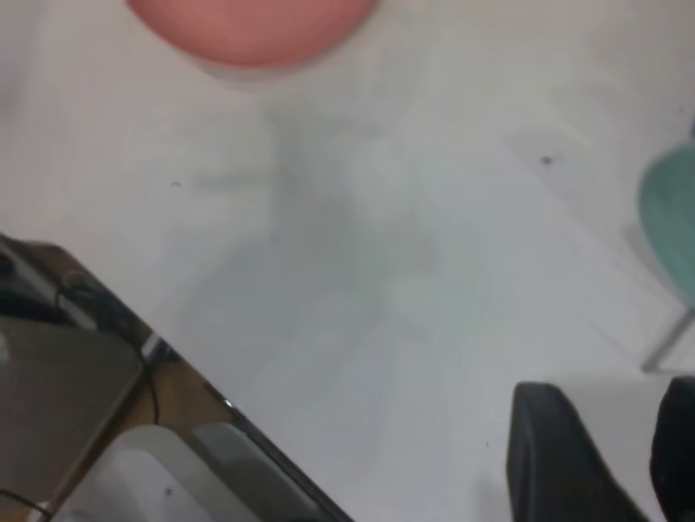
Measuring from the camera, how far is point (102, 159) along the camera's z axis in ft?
1.641

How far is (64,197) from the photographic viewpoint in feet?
1.646

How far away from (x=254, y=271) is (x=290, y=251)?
0.093 ft

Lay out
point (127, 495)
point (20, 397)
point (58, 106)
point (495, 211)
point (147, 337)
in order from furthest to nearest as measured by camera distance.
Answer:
point (147, 337), point (20, 397), point (127, 495), point (58, 106), point (495, 211)

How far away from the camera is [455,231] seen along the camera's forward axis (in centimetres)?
41.6

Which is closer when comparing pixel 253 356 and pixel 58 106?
pixel 253 356

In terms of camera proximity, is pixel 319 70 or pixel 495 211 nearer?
pixel 495 211

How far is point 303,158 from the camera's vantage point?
1.495ft

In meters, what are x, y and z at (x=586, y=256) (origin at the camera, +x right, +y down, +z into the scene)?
(0.144, -0.006, 0.392)

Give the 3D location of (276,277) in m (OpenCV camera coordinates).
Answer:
(-0.044, 0.008, 0.443)

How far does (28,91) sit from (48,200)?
9.7cm

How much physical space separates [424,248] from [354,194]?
6.1 centimetres

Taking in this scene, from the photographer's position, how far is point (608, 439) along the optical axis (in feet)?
1.208

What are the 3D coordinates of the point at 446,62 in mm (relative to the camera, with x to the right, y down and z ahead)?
(70, -136, 441)

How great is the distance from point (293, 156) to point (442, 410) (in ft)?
0.649

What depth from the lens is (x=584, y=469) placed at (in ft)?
0.308

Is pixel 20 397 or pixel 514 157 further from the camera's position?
pixel 20 397

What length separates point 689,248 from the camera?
331mm

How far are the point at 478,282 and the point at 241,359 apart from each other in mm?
162

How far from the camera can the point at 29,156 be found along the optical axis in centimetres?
51.8

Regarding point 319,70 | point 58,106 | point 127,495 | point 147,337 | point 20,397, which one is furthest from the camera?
point 147,337

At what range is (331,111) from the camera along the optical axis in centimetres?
45.7

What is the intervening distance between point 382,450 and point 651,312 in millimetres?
174
